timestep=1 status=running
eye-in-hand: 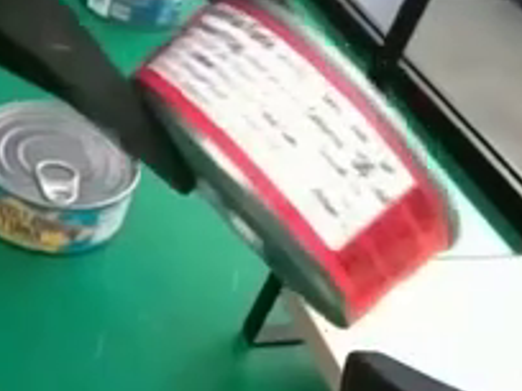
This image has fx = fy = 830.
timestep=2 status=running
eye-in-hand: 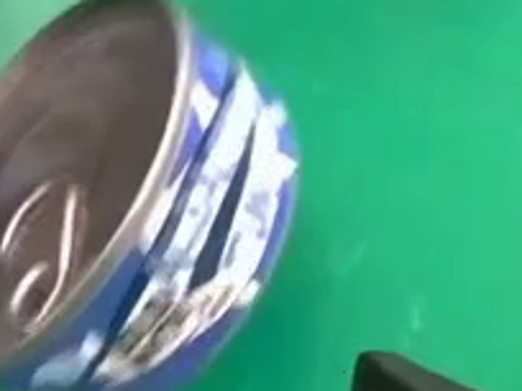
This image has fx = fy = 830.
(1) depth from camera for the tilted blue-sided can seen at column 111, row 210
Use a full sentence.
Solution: The estimated depth of the tilted blue-sided can seen at column 111, row 210 from the camera is 14.5cm.
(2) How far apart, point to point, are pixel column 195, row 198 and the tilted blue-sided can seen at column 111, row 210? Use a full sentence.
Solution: Measured point to point, pixel column 195, row 198 and the tilted blue-sided can seen at column 111, row 210 are 1.5cm apart.
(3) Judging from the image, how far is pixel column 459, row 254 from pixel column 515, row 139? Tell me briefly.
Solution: Straight-line distance, pixel column 459, row 254 to pixel column 515, row 139: 3.6cm.
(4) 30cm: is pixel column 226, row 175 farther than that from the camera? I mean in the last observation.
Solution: no
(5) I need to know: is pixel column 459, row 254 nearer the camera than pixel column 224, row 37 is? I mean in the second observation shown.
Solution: yes
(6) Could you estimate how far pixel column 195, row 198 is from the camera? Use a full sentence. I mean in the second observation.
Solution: The distance from the camera to pixel column 195, row 198 is 14.5cm.
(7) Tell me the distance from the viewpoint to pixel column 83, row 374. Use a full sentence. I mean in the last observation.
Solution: The estimated depth of pixel column 83, row 374 from the camera is 14.4cm.
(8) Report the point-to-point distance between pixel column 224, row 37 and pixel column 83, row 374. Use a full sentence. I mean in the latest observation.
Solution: Measured in 3D, the distance from pixel column 224, row 37 to pixel column 83, row 374 is 13.8cm.
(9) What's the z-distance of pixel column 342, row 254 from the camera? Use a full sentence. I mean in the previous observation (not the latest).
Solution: From the lens, pixel column 342, row 254 is about 17.8cm away.
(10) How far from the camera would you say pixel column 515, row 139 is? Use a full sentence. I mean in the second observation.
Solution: By my estimate, pixel column 515, row 139 is 21.6cm from the camera.
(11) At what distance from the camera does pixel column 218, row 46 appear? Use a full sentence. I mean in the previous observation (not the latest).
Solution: The distance between the lens and pixel column 218, row 46 is 18.4cm.
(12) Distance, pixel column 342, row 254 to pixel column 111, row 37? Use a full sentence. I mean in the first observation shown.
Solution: The straight-line distance between pixel column 342, row 254 and pixel column 111, row 37 is 43.9cm.
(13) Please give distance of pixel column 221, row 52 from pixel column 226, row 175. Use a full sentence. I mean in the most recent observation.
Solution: Measured in 3D, the distance from pixel column 221, row 52 to pixel column 226, row 175 is 2.6cm.
